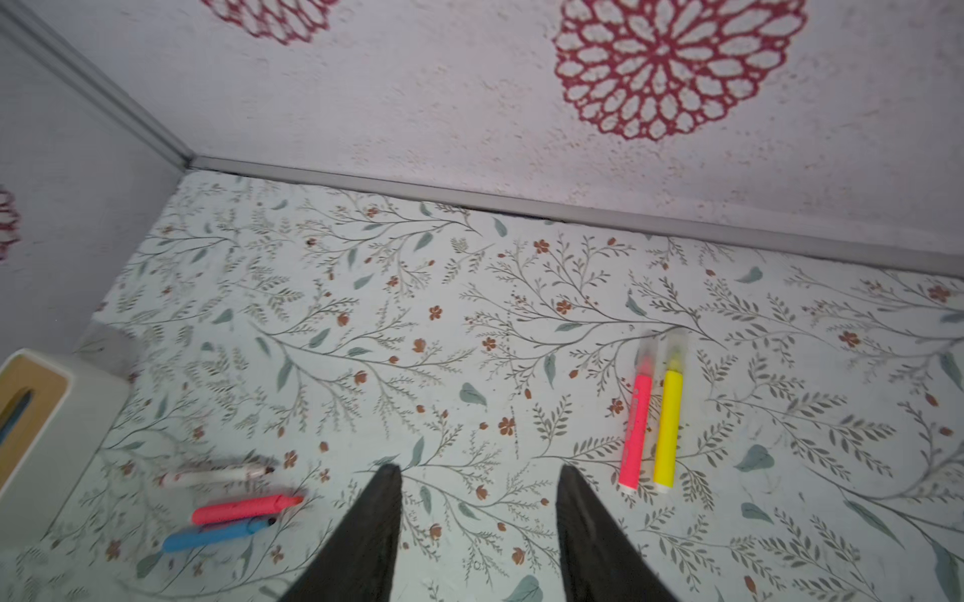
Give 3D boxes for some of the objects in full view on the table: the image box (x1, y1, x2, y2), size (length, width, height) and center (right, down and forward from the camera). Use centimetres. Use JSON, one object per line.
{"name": "yellow highlighter", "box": [653, 331, 686, 489], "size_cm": [13.6, 1.9, 1.5], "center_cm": [17.5, 8.8, 31.7]}

